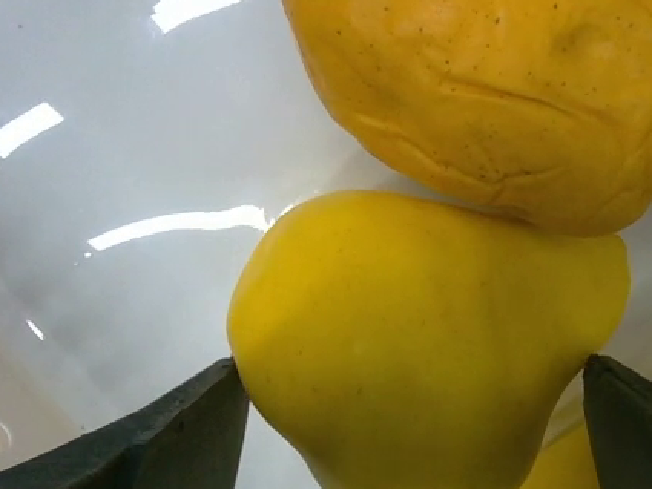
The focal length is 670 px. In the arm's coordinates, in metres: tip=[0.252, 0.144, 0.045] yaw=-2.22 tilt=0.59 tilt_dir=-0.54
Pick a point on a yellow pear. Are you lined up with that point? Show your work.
Yellow pear: at (424, 313)
Going straight down, the gripper lands at: (416, 390)
Error right in the image ~ 0.003 m
Error up in the image ~ 0.025 m
Image right, in the arm's axes = (cos(yaw), sin(yaw)) = (cos(-2.22), sin(-2.22)) = (-0.605, -0.797)
Image up, in the arm's axes = (-sin(yaw), cos(yaw)) = (0.797, -0.605)
Move = error right * image right + error up * image up = 0.003 * (-0.605, -0.797) + 0.025 * (0.797, -0.605) = (0.018, -0.018) m
Target = tip + move = (0.252, 0.144) + (0.018, -0.018) = (0.270, 0.126) m
Distance to move = sqrt(0.018**2 + (-0.018)**2) = 0.025 m
Lined up (within 0.02 m)? 0.025 >= 0.02, so no
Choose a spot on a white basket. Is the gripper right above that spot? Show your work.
White basket: at (48, 129)
Going straight down, the gripper lands at: (416, 390)
Error right in the image ~ -0.092 m
Error up in the image ~ 0.056 m
Image right, in the arm's axes = (cos(yaw), sin(yaw)) = (cos(-2.22), sin(-2.22)) = (-0.605, -0.797)
Image up, in the arm's axes = (-sin(yaw), cos(yaw)) = (0.797, -0.605)
Move = error right * image right + error up * image up = -0.092 * (-0.605, -0.797) + 0.056 * (0.797, -0.605) = (0.100, 0.039) m
Target = tip + move = (0.252, 0.144) + (0.100, 0.039) = (0.352, 0.183) m
Distance to move = sqrt(0.100**2 + 0.039**2) = 0.107 m
Lined up (within 0.02 m)? 0.107 >= 0.02, so no
